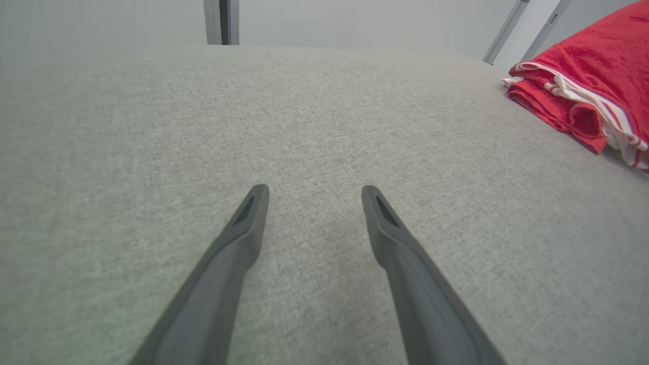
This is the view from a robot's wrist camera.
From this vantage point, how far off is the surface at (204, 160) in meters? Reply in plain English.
The depth is 0.129 meters.
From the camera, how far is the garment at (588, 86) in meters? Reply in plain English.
Close to 0.264 meters.
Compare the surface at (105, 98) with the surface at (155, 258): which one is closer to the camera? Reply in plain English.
I'd say the surface at (155, 258).
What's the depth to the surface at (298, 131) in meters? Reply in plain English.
Estimated at 0.160 meters.
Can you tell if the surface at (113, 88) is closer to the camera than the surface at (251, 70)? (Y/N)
Y.
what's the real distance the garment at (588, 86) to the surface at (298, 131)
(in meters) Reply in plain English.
It comes to 0.338 meters.
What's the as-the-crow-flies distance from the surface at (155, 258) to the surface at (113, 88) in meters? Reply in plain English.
Roughly 0.137 meters in a straight line.
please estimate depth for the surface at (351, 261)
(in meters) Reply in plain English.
Roughly 0.107 meters from the viewpoint.
